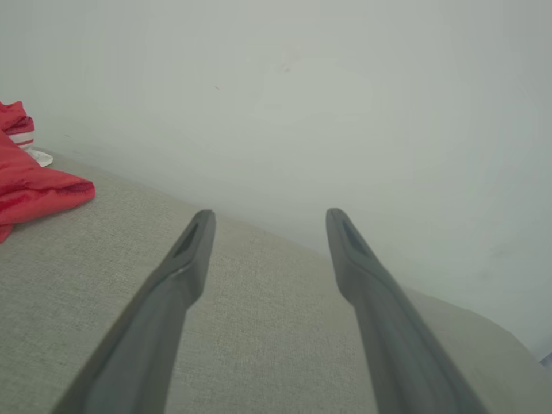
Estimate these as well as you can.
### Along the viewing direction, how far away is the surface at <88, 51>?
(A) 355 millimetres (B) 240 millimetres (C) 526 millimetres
(C) 526 millimetres

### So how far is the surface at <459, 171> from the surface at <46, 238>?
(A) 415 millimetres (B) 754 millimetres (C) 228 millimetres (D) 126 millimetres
(B) 754 millimetres

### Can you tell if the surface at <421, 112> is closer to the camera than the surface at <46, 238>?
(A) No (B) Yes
(A) No

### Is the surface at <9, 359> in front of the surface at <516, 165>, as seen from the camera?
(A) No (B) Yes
(B) Yes

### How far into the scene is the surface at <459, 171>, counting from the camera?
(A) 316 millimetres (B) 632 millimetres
(B) 632 millimetres

